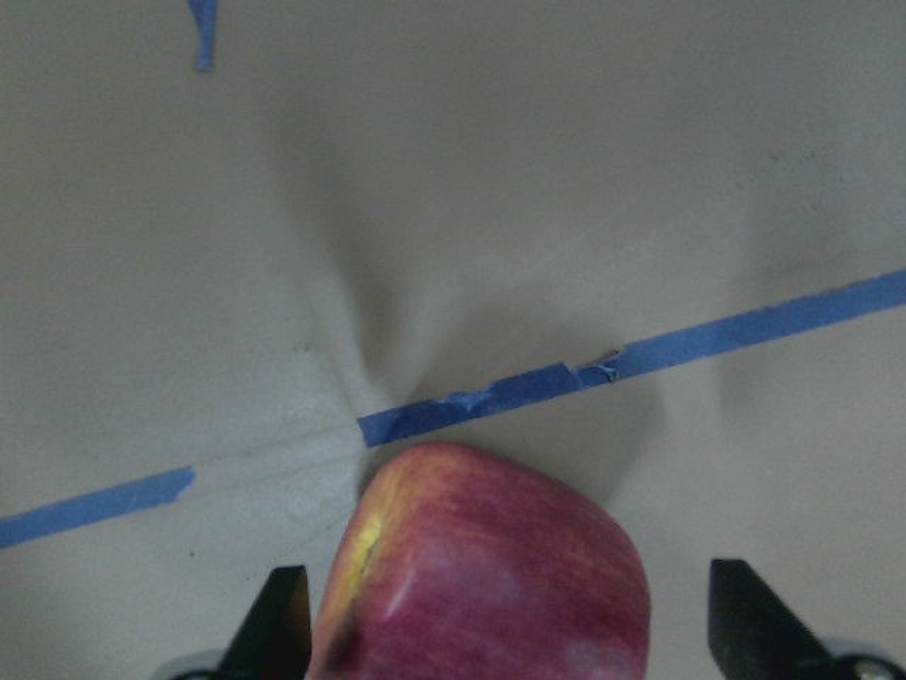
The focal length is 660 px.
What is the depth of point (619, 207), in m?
0.161
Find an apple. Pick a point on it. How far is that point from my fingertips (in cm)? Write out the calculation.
Where the fingertips would meet: pixel (504, 577), depth ~ 16.0 cm
Apple: pixel (479, 570), depth ~ 13.9 cm
Forward = object depth - fingertip depth = 13.9 - 16.0 = -2.1 cm
Right of the fingertips ~ -0.7 cm
Down from the fingertips ~ -0.9 cm
Straight-line distance = sqrt(forward**2 + right**2 + down**2) = sqrt((-2.1)**2 + (-0.7)**2 + (-0.9)**2) = 2.4 cm
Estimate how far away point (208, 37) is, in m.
0.147
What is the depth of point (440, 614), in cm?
13.4
